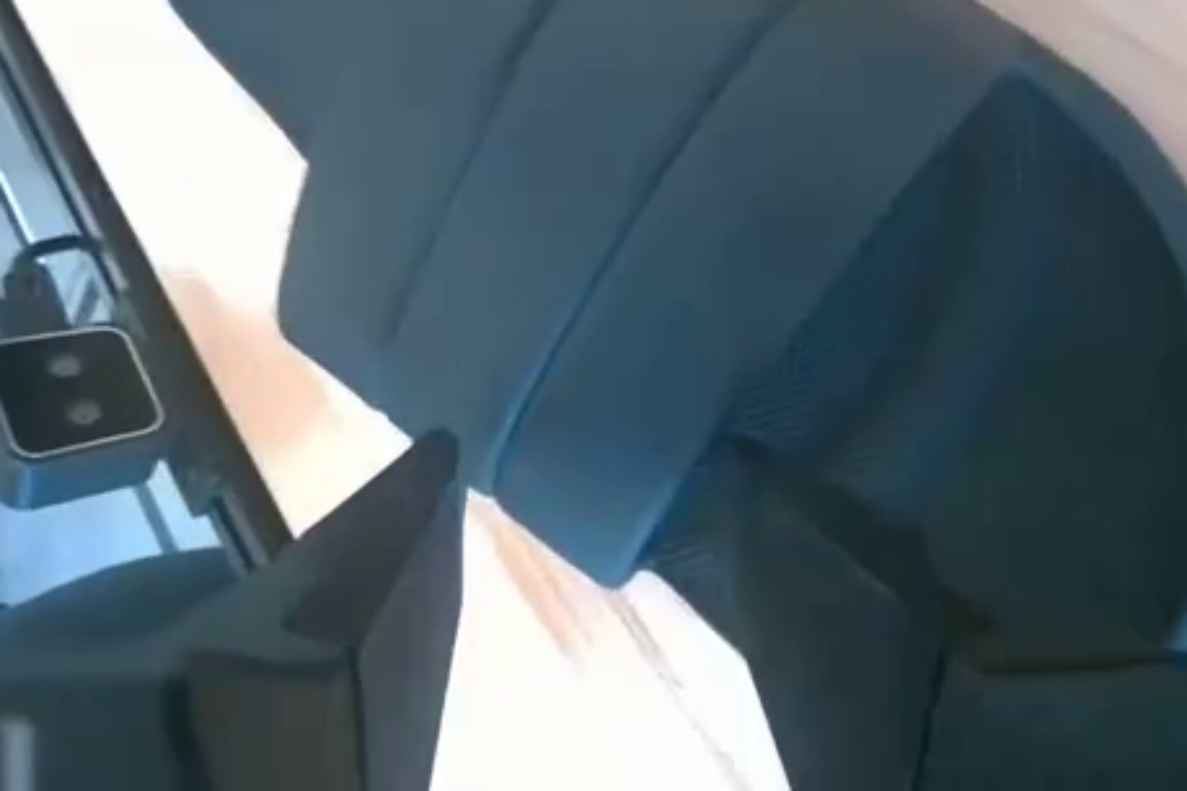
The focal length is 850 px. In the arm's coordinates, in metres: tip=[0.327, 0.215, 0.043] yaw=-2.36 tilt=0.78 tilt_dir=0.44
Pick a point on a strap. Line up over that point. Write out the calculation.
Strap: pixel (603, 352)
Where the gripper would land: (639, 455)
Error right in the picture: about -0.004 m
Error up in the picture: about 0.014 m
Picture right, in the arm's axes = (cos(yaw), sin(yaw)) = (cos(-2.36), sin(-2.36)) = (-0.710, -0.704)
Picture up, in the arm's axes = (-sin(yaw), cos(yaw)) = (0.704, -0.710)
Move = error right * picture right + error up * picture up = -0.004 * (-0.710, -0.704) + 0.014 * (0.704, -0.710) = (0.013, -0.007) m
New position = tip + move = (0.327, 0.215) + (0.013, -0.007) = (0.340, 0.208) m
Length of the move = sqrt(0.013^2 + (-0.007)^2) = 0.015 m
Lined up before moving (within 0.02 m)? 0.015 < 0.02, so yes
